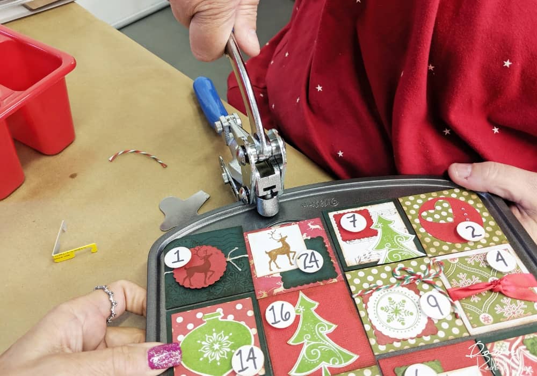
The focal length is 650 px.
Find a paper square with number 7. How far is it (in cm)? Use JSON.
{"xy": [374, 235], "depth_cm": 39.5}
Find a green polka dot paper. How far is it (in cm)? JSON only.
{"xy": [409, 304], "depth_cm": 36.4}
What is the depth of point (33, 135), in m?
0.469
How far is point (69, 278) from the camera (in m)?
0.413
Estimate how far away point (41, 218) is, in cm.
44.5
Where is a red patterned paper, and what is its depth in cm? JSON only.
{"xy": [275, 278], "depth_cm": 37.9}
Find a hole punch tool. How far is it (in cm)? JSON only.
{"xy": [245, 146], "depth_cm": 37.9}
